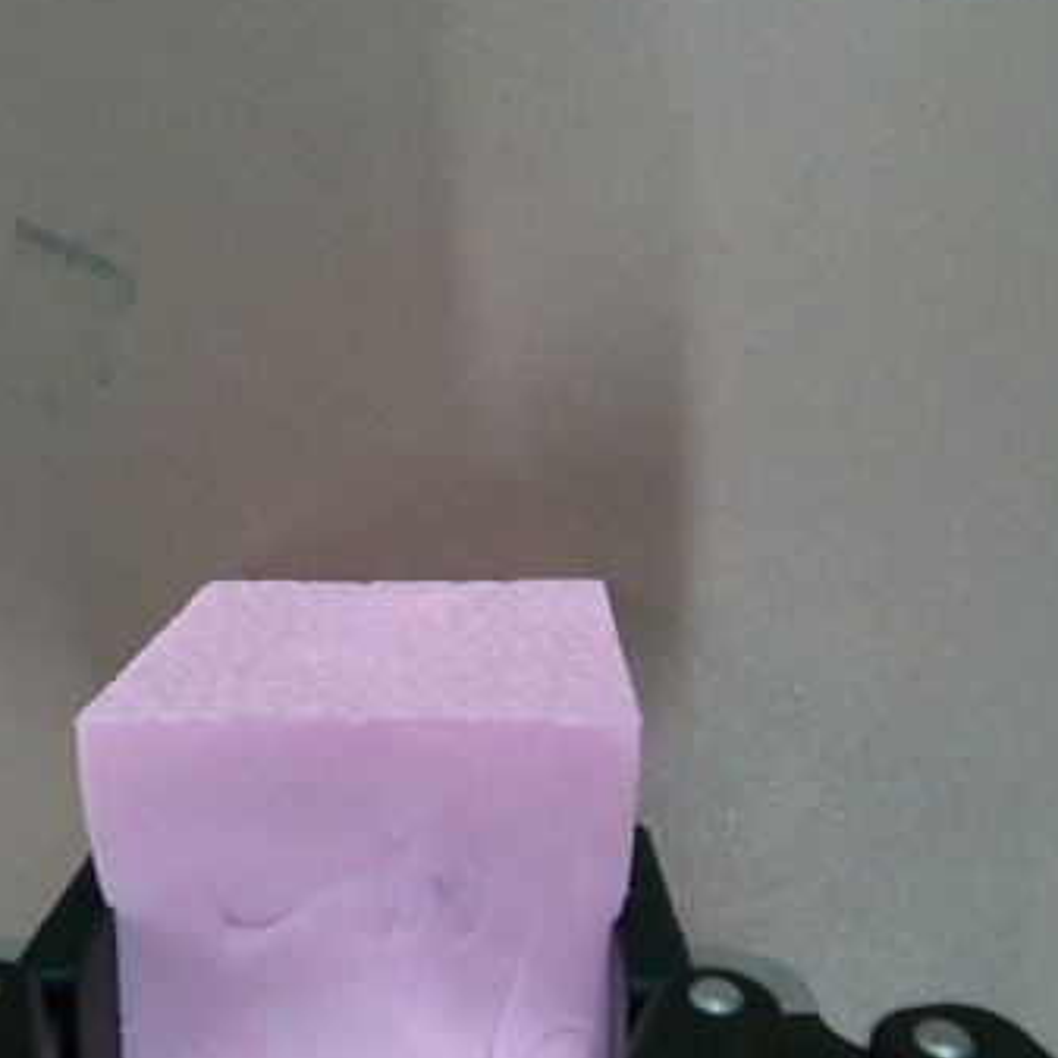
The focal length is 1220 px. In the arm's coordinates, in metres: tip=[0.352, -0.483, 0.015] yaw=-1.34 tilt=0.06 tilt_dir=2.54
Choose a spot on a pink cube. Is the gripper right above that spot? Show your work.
Pink cube: pixel (368, 912)
Where the gripper would land: (376, 928)
Offset right in the image: about 0.004 m
Offset up in the image: about 0.020 m
Image right, in the arm's axes = (cos(yaw), sin(yaw)) = (cos(-1.34), sin(-1.34)) = (0.229, -0.973)
Image up, in the arm's axes = (-sin(yaw), cos(yaw)) = (0.973, 0.229)
Move = offset right * image right + offset up * image up = 0.004 * (0.229, -0.973) + 0.020 * (0.973, 0.229) = (0.020, 0.001) m
New position = tip + move = (0.352, -0.483) + (0.020, 0.001) = (0.372, -0.482) m
Distance to move = sqrt(0.020^2 + 0.001^2) = 0.02002 m
Lined up (within 0.02 m)? 0.02002 >= 0.02, so no
